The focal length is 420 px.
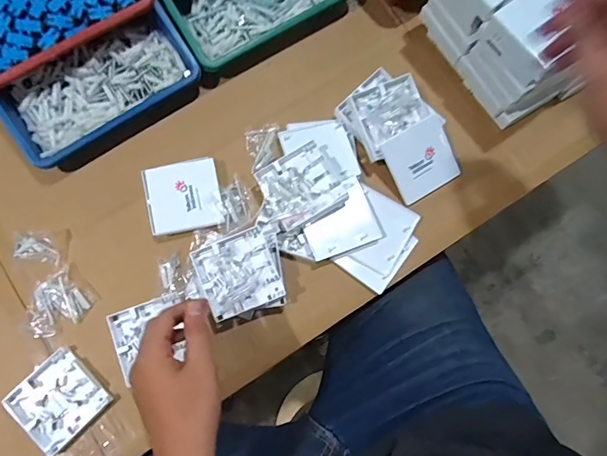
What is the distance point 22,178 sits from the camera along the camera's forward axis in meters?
0.532

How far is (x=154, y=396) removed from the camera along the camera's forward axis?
13.19 inches

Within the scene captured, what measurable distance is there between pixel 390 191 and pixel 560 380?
3.085 feet

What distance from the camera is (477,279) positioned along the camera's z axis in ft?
4.105

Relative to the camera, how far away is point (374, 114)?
0.539m

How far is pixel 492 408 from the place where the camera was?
0.421 metres

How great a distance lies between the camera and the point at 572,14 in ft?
1.240

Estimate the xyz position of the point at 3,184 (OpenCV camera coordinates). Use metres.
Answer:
(-0.389, -0.056, 0.523)

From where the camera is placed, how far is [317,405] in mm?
467

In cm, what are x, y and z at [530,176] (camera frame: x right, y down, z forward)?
(28.6, -6.3, 55.4)

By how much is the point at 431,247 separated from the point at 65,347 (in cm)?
45.8

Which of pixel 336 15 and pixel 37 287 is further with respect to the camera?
pixel 336 15

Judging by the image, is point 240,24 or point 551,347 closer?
point 240,24

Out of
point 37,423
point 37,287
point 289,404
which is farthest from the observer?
point 289,404

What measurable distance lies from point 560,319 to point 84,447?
1276 millimetres

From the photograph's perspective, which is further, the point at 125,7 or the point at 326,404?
the point at 125,7

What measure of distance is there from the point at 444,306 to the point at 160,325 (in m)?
0.334

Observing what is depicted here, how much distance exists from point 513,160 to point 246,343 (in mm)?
414

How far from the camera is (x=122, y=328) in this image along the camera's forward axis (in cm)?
47.5

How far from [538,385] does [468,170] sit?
0.886m

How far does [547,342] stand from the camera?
1230mm

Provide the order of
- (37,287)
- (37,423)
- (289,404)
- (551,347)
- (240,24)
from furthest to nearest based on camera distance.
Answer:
(551,347) > (289,404) > (240,24) > (37,287) > (37,423)

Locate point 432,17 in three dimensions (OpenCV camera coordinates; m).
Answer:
(0.166, -0.271, 0.574)
